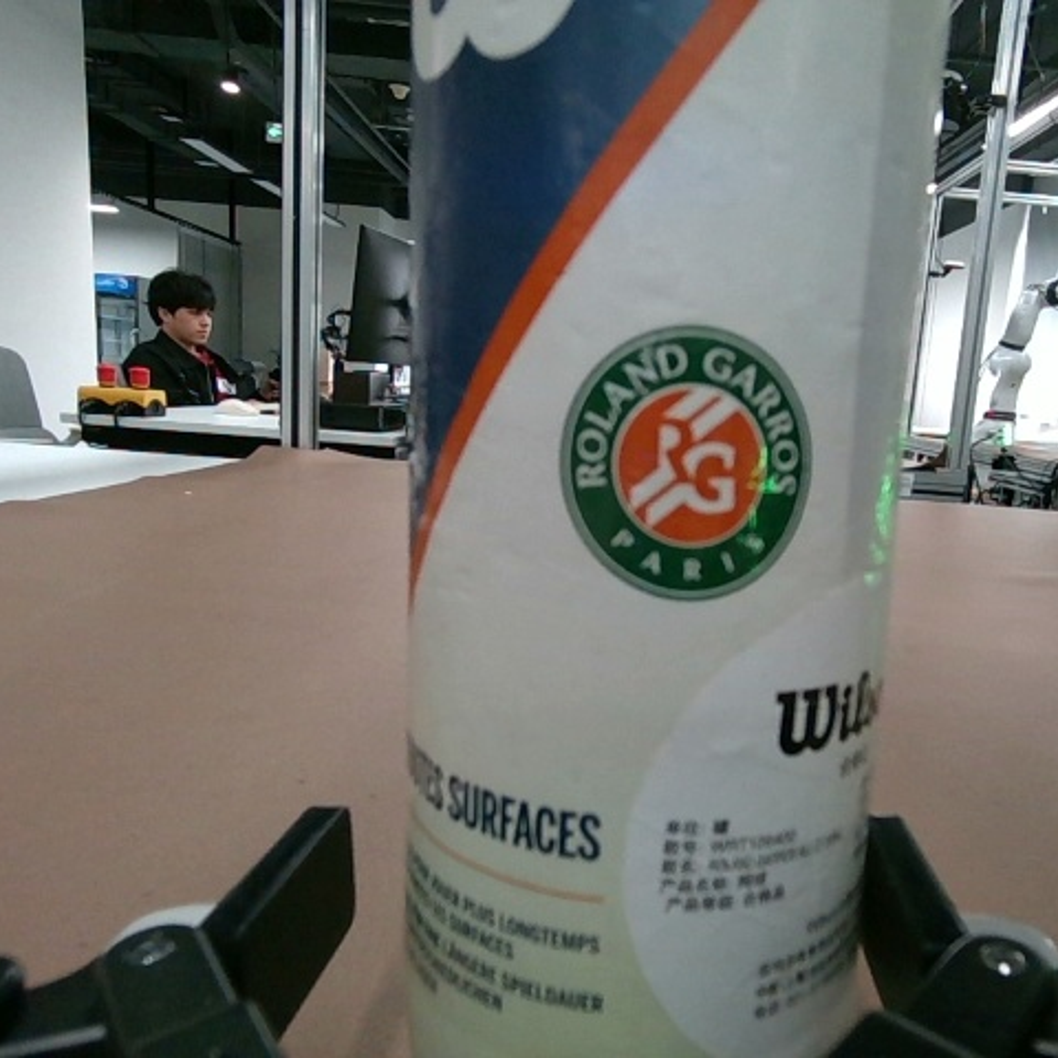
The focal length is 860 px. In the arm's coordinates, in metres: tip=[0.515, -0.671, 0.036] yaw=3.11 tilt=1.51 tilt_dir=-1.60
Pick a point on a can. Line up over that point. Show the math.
Can: at (668, 192)
Going straight down, the gripper lands at: (594, 1053)
Offset right in the image ≈ 0.005 m
Offset up in the image ≈ -0.051 m (as if seen from straight overhead; perspective puts the point's pixel above the landing spot)
Image right, in the arm's axes = (cos(yaw), sin(yaw)) = (cos(3.11), sin(3.11)) = (-1.000, 0.032)
Image up, in the arm's axes = (-sin(yaw), cos(yaw)) = (-0.032, -1.000)
Move = offset right × image right + offset up × image up = 0.005 × (-1.000, 0.032) + (-0.051) × (-0.032, -1.000) = (-0.003, 0.051) m
New position = tip + move = (0.515, -0.671) + (-0.003, 0.051) = (0.512, -0.620) m
Distance to move = √((-0.003)² + 0.051²) = 0.051 m
Lined up before moving (within 0.02 m)? 0.051 ≥ 0.02, so no
